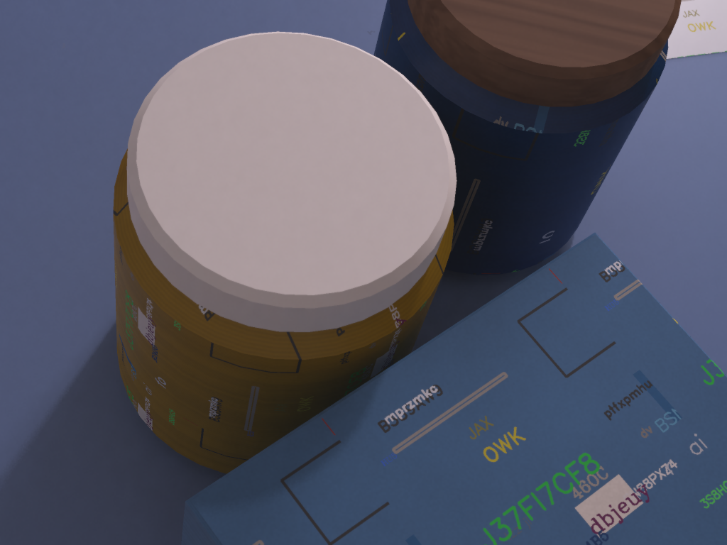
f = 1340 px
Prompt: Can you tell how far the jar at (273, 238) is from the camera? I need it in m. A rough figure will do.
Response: 0.28

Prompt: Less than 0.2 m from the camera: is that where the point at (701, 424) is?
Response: no

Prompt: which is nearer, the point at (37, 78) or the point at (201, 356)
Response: point at (201, 356)

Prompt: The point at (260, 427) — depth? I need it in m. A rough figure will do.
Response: 0.32

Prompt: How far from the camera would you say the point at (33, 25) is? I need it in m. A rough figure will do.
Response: 0.42

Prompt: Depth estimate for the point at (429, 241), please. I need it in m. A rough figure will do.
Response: 0.29

